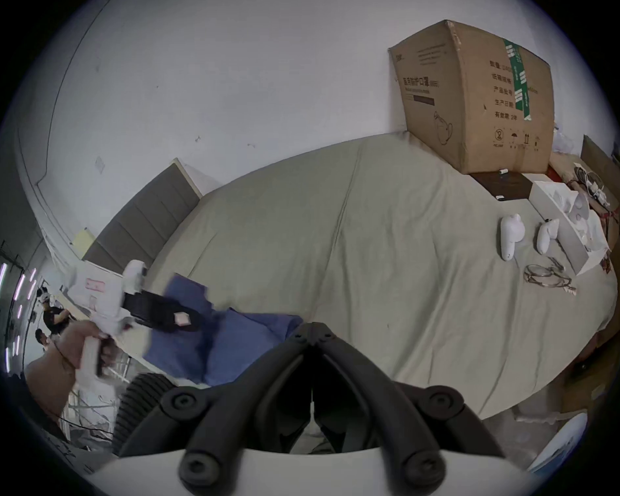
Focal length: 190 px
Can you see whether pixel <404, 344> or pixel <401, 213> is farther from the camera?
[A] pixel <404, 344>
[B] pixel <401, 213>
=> B
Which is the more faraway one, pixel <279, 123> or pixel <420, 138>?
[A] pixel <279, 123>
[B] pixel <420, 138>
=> A
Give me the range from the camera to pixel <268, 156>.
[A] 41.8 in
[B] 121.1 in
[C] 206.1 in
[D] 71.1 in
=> A
